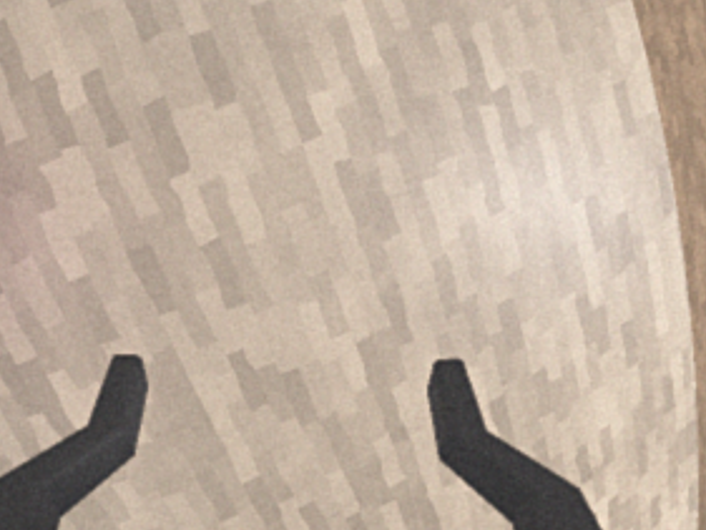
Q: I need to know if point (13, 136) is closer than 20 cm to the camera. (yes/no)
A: no
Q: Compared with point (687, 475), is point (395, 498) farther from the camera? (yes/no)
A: no
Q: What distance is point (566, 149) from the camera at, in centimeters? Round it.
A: 42 cm
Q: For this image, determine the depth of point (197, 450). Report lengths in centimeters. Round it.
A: 38 cm
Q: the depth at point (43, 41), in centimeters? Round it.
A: 29 cm
